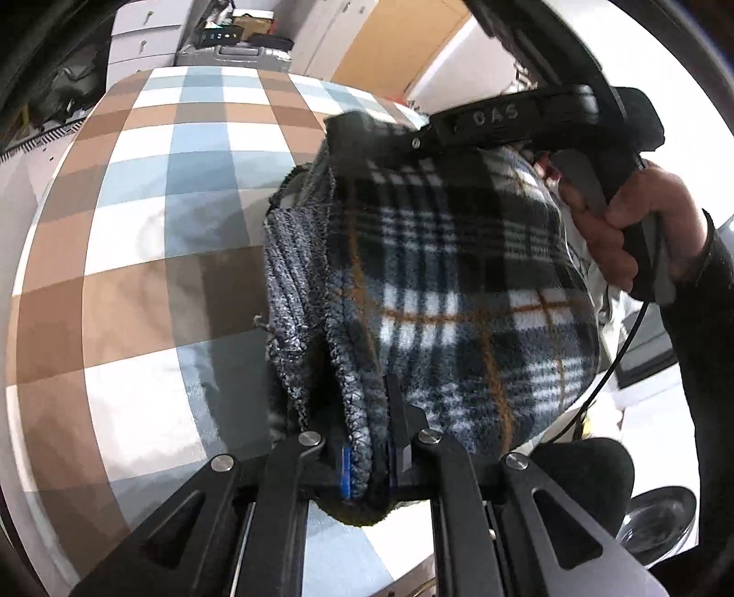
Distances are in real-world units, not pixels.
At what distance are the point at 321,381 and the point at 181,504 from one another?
2.83 inches

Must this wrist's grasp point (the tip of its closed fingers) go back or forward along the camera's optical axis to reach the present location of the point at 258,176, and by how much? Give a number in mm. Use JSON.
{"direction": "forward", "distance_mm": 86}

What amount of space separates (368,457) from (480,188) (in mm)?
143

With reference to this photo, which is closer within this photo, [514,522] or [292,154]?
[514,522]

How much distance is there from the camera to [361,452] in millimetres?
81

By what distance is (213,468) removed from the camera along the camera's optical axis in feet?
0.204

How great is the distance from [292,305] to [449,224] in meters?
0.091

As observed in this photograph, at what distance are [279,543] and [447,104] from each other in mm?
2226

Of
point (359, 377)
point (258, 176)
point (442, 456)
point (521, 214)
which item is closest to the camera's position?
point (442, 456)

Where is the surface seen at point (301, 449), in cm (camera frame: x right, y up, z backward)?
(-1.9, -3.9, -7.4)

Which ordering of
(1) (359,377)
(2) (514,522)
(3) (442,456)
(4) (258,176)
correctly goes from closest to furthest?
(2) (514,522)
(3) (442,456)
(1) (359,377)
(4) (258,176)

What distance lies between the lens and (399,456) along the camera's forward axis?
7.4 centimetres

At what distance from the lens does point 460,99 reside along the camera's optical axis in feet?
4.817

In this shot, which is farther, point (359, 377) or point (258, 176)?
point (258, 176)

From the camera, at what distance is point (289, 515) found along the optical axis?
5.0 cm

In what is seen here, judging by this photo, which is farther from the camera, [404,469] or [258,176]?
[258,176]

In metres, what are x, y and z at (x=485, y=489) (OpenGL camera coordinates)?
(0.032, -0.048, -0.062)

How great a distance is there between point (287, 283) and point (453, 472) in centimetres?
9.4

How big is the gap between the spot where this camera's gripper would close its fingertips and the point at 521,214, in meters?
0.130

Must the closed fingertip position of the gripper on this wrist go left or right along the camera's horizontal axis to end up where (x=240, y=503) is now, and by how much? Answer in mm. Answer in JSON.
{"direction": "left", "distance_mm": 35}

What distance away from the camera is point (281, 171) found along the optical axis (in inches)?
9.20

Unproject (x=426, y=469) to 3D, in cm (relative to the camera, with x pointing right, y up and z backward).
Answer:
(1.7, -4.4, -7.0)

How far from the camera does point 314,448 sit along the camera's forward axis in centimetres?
7.6

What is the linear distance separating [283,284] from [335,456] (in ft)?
0.236

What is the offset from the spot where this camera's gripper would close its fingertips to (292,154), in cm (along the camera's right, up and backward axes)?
(-7.9, 20.3, -12.8)

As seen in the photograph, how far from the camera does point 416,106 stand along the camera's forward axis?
1.736 meters

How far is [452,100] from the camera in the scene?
1513 mm
